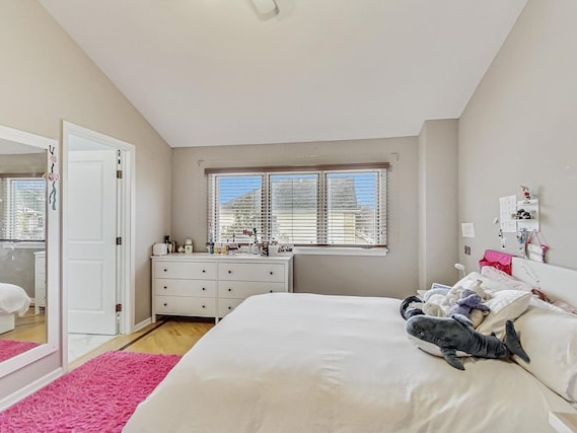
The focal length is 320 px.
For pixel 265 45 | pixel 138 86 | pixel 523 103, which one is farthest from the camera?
pixel 138 86

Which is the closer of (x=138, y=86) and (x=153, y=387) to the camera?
(x=153, y=387)

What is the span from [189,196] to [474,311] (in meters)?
3.48

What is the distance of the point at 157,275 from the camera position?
3673 millimetres

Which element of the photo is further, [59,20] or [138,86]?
[138,86]

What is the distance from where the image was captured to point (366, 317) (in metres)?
1.95

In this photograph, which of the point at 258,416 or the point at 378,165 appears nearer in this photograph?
the point at 258,416

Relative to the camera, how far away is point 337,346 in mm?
1520

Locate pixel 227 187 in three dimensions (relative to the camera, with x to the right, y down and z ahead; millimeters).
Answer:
(-804, -387, 4131)

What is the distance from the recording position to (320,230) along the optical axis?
3.94 meters

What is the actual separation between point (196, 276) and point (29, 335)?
159 centimetres

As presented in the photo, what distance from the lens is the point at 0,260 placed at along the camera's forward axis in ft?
6.98

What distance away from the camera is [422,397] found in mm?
1183

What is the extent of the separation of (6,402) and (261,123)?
3197 mm

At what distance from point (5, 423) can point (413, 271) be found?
3.72m

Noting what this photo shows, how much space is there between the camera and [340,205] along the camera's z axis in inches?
154

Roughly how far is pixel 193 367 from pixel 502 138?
266 centimetres

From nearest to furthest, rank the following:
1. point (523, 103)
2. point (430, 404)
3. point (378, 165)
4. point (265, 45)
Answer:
point (430, 404) → point (523, 103) → point (265, 45) → point (378, 165)

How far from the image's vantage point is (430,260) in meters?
3.36

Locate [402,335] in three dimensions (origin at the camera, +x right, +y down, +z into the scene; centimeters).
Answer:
(59, 62, 167)

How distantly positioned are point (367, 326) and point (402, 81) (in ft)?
7.34

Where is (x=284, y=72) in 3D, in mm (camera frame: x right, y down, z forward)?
(-39, -1317, 2885)

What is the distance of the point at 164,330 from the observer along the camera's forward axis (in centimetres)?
344
